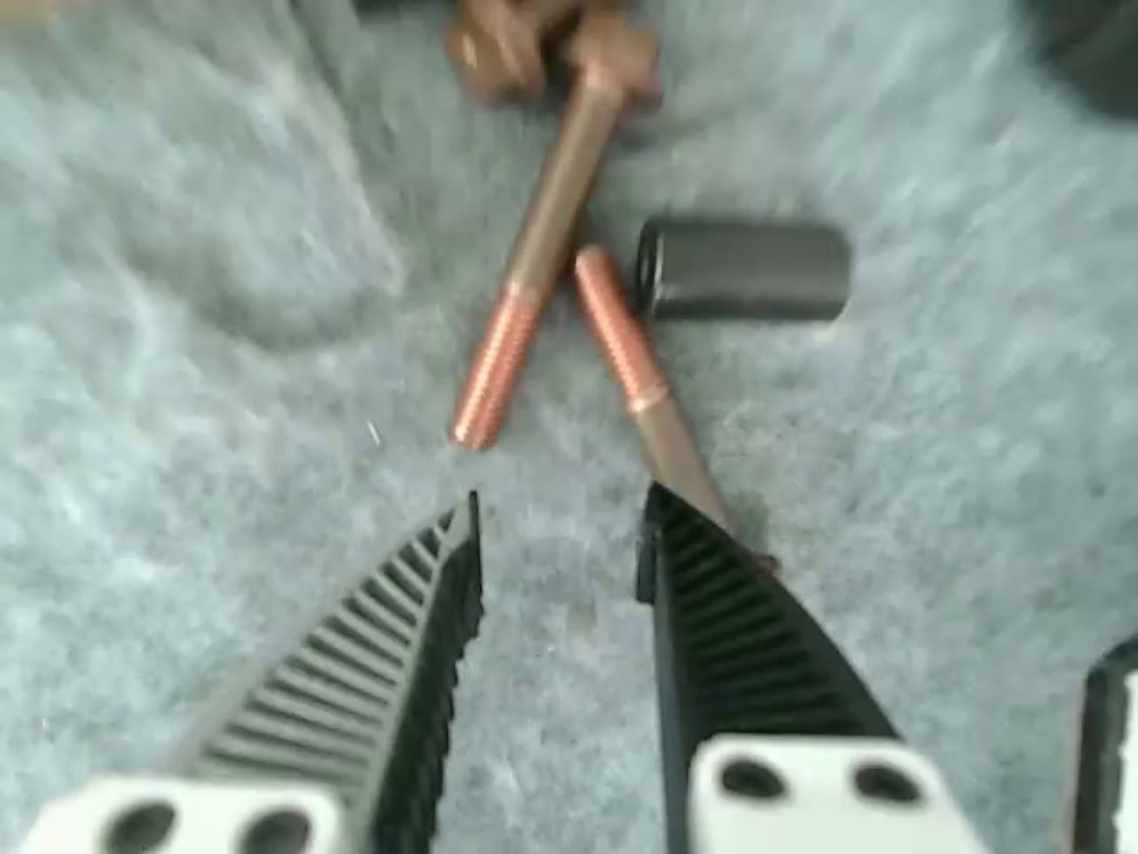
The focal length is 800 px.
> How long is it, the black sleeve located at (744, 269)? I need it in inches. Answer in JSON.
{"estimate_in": 1.4}
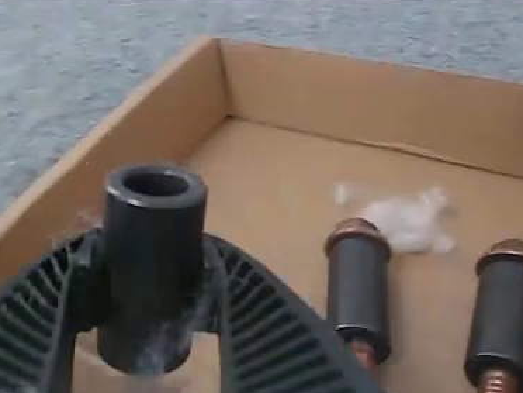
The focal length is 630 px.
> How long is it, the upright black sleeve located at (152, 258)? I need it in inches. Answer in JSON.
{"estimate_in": 1.5}
